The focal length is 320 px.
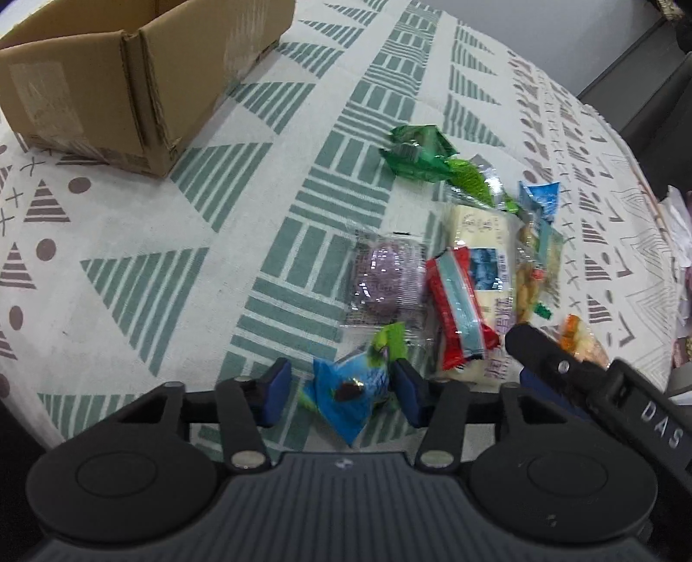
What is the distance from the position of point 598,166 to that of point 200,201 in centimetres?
48.9

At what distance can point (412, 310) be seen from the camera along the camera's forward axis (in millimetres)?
162

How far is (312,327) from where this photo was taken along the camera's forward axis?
0.16 m

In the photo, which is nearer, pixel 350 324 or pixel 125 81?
pixel 125 81

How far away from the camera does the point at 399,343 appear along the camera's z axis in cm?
15.0

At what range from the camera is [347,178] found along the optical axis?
7.82 inches

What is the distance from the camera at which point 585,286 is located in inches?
9.53

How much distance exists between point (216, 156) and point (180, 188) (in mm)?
32

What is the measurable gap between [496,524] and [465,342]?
0.12 meters

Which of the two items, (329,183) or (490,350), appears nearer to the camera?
(490,350)

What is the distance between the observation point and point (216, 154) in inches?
7.00

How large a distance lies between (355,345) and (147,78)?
164 mm

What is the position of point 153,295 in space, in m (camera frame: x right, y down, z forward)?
(-0.097, 0.005, 0.145)

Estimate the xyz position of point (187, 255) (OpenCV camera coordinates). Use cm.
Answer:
(-8.2, -1.7, 15.6)

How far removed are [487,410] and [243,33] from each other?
0.23m

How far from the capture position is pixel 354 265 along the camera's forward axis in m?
0.17

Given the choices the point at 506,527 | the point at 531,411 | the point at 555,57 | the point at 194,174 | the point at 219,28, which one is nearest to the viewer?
the point at 506,527

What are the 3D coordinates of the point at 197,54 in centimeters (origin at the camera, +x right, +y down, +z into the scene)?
(-7.3, -11.7, 11.7)

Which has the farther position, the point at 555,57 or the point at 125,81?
the point at 555,57

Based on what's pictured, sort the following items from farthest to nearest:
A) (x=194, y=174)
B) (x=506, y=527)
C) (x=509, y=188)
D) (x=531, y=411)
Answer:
(x=509, y=188), (x=194, y=174), (x=531, y=411), (x=506, y=527)

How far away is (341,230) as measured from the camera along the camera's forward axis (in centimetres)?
18.5

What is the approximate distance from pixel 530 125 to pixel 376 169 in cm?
25.4

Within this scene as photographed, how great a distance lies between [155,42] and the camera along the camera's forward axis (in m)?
0.08
